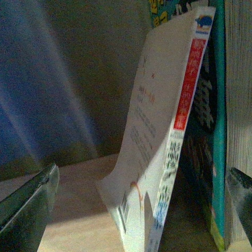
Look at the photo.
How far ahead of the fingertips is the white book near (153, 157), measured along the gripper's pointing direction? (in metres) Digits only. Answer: 0.040
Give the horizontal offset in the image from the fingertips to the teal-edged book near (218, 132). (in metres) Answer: right by 0.052
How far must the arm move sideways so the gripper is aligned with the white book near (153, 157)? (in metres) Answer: right by 0.012
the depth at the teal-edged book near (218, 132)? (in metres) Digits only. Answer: 0.132
